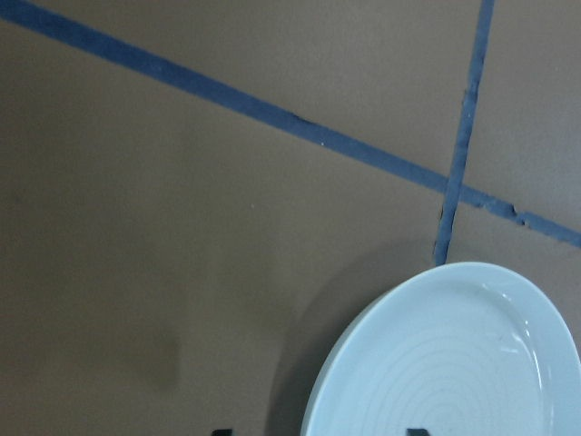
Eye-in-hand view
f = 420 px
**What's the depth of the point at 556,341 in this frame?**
10 in

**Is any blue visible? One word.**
Yes

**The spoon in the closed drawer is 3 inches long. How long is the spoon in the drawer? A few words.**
3 inches

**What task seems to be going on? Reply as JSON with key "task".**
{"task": "possibly reaching for or having just placed a plate"}

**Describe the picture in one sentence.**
A pale, round plate sits on a brownish tiled surface with dark blue grout lines, seen from above.

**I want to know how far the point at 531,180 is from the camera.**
11 in

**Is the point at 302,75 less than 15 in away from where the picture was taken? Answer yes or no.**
yes

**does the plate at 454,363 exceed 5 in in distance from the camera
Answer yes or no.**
yes

